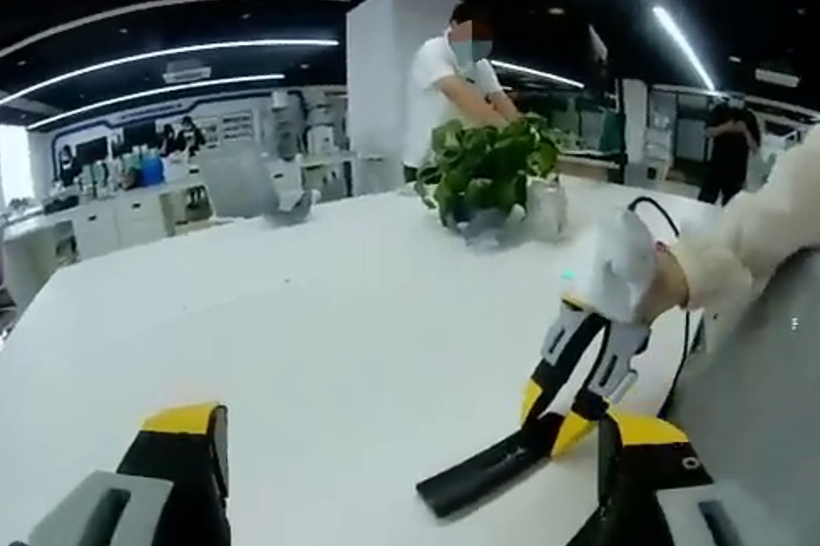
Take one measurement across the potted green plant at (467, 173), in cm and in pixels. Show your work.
Physical size ≈ 36.9 cm
Endpoints: (416, 177), (557, 168)
Size in the image = √((557 − 416)² + (177 − 168)²) = 141 px
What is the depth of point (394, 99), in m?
2.696
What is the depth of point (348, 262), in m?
0.686
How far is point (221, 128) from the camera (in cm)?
433.9
